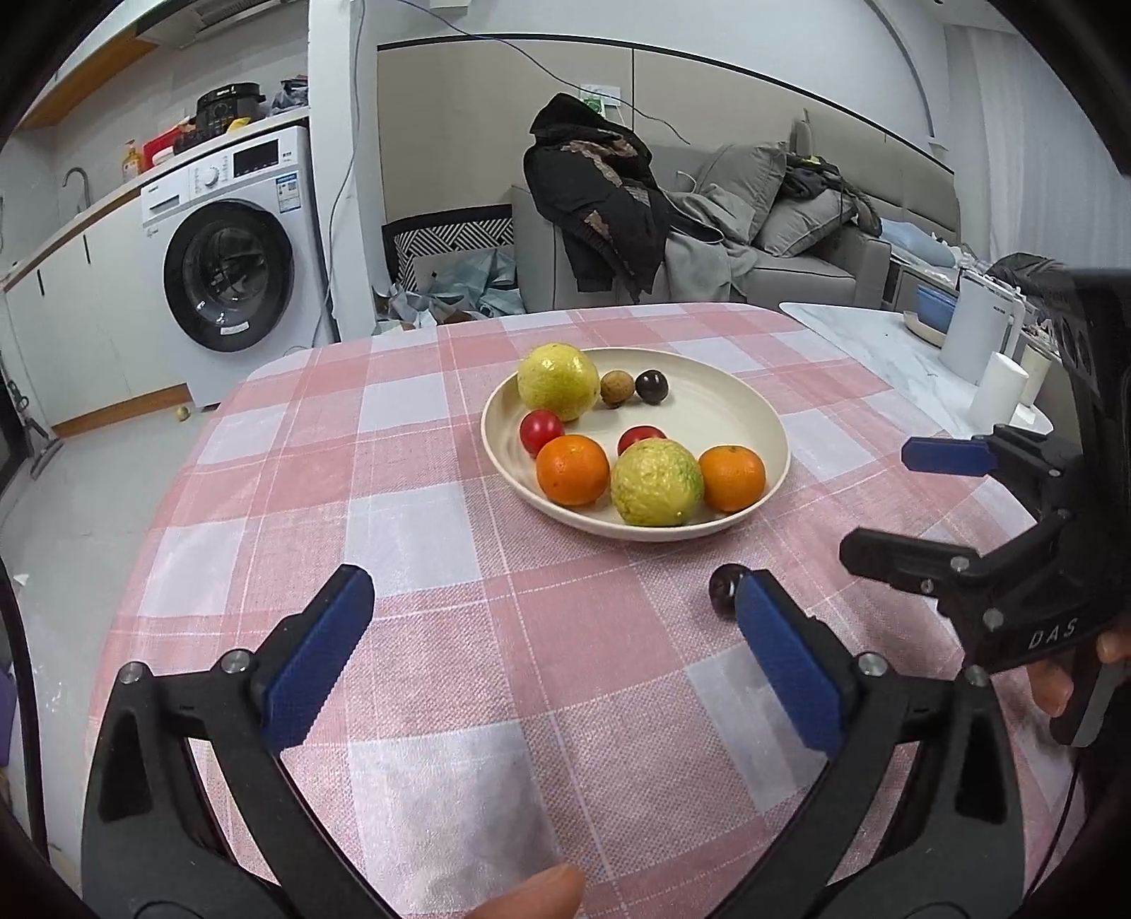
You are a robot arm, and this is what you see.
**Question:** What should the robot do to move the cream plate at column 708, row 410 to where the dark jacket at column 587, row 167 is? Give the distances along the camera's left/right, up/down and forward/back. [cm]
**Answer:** Left 3.4 cm, up 67.0 cm, forward 61.7 cm.

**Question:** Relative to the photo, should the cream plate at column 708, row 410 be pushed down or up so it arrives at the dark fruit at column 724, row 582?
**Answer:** Down.

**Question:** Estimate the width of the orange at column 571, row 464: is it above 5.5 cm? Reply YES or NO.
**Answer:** NO.

